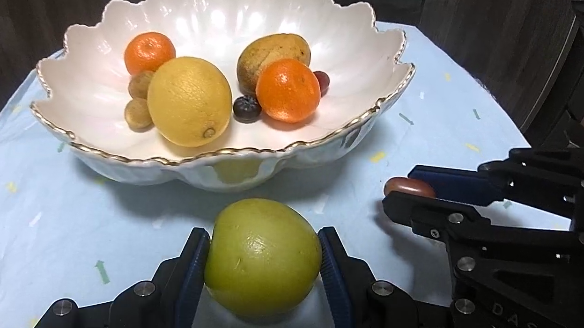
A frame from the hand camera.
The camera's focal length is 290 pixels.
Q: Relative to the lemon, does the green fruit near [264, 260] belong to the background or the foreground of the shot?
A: the foreground
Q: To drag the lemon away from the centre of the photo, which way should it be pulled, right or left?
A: left
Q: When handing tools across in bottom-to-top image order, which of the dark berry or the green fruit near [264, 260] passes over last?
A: the dark berry
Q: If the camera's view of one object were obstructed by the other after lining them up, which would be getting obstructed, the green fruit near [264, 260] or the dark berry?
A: the dark berry
